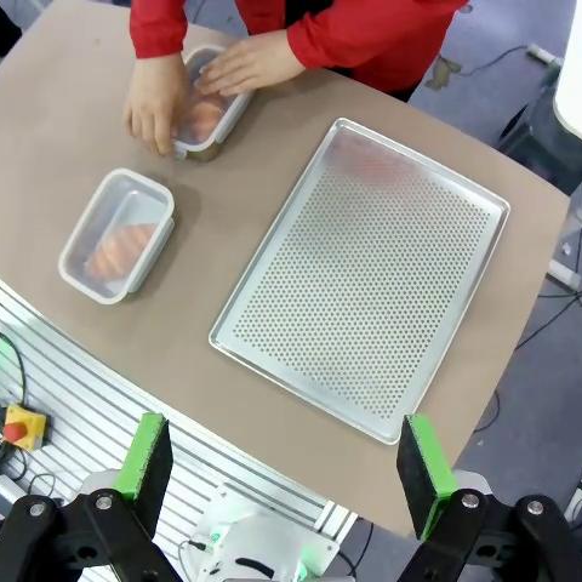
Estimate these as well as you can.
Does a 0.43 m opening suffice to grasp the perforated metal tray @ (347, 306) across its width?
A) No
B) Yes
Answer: B)
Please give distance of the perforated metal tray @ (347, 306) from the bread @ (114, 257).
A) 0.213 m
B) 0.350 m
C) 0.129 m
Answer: B)
